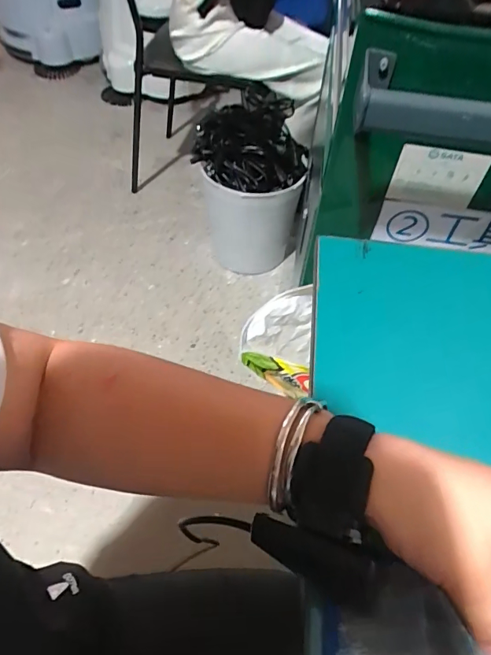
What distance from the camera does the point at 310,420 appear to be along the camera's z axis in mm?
234

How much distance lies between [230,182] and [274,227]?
0.572ft

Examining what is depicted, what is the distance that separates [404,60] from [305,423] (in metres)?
0.418

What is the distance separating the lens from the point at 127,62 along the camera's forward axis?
1.724 meters

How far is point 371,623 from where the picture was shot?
0.231 metres

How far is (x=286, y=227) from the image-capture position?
127.1 cm

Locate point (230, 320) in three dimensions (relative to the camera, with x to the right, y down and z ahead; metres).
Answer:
(-0.044, -0.019, 1.305)

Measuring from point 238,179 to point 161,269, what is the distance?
1.178 feet

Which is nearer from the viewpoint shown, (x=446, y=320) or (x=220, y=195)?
(x=446, y=320)

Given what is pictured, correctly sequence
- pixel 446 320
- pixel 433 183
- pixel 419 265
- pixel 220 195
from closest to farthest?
pixel 419 265
pixel 446 320
pixel 433 183
pixel 220 195

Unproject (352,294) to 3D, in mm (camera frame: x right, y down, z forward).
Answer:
(114, -35, 478)

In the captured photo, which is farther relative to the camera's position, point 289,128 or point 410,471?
point 289,128

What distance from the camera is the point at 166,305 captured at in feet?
4.332

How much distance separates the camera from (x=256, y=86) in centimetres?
117.6

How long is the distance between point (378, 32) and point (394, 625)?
474mm

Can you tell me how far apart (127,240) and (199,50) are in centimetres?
60.5

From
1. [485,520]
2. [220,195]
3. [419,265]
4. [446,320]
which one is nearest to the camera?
[485,520]

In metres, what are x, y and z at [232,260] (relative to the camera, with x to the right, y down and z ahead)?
(-0.041, -0.208, 1.412)

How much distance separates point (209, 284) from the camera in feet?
4.389

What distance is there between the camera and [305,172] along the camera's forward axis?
115.5 centimetres

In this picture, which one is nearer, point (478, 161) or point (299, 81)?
point (478, 161)

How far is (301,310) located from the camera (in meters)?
0.724

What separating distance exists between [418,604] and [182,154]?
156.3 centimetres
